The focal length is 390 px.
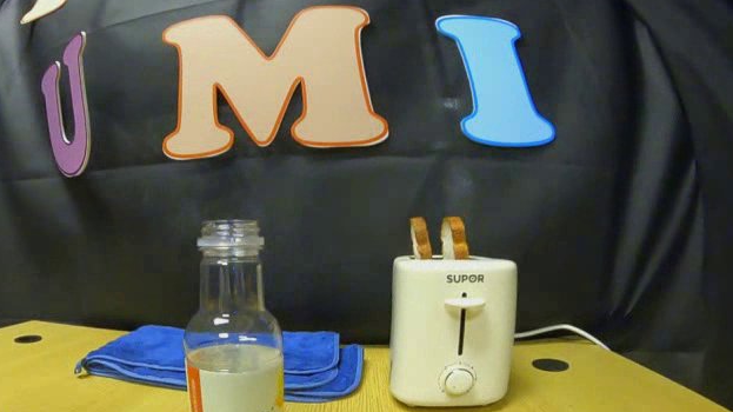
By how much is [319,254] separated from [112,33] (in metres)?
0.70

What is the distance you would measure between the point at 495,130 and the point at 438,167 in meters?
0.12

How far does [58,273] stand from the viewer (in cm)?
55.3

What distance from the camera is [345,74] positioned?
583 millimetres

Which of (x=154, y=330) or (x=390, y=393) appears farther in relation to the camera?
(x=154, y=330)

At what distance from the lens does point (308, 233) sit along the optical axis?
0.56 metres

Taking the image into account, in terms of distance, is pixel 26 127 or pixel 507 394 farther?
pixel 26 127

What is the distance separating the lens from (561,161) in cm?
56.3

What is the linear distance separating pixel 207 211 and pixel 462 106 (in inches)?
17.96

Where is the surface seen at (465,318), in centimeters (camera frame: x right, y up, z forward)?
(9.5, -11.1, 32.3)

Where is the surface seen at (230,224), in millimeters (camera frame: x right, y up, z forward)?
(-79, -11, 207)

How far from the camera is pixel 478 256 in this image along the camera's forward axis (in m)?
0.56

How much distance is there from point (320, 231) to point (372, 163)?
142mm

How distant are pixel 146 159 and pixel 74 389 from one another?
0.45m

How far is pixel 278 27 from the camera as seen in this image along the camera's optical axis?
1.955 ft

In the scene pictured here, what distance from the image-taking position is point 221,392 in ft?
0.54

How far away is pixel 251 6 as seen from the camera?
60.4cm

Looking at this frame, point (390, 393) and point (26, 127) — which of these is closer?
point (390, 393)

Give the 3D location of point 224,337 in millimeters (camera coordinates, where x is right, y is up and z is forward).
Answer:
(-74, -78, 176)

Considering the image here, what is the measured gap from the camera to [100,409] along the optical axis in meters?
0.25

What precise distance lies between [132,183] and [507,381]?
661mm
